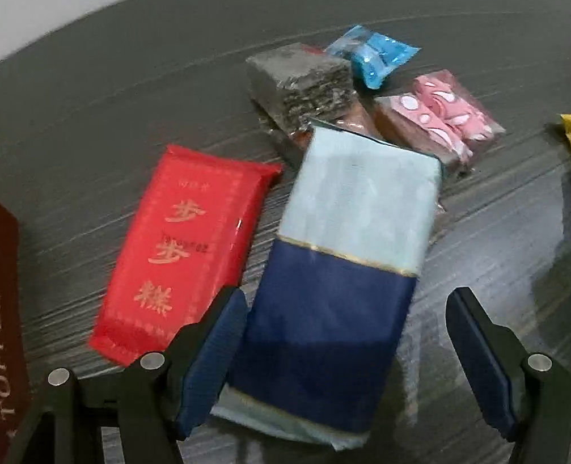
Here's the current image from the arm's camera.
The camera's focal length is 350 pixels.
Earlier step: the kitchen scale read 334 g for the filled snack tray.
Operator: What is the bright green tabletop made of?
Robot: The tabletop is dark grey, not green; its material isn't certain.
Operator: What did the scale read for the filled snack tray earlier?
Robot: The scale read 334 g for the filled snack tray.
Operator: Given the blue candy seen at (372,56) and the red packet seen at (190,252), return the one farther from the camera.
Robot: The blue candy is farther.
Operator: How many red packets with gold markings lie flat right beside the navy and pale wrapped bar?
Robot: Just one.
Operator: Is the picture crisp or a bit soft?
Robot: It looks a bit soft, with fine details smeared.
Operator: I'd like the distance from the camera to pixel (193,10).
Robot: Depth: 9.5 in.
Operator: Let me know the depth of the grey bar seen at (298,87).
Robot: The grey bar seen at (298,87) sits about 5.5 in away.
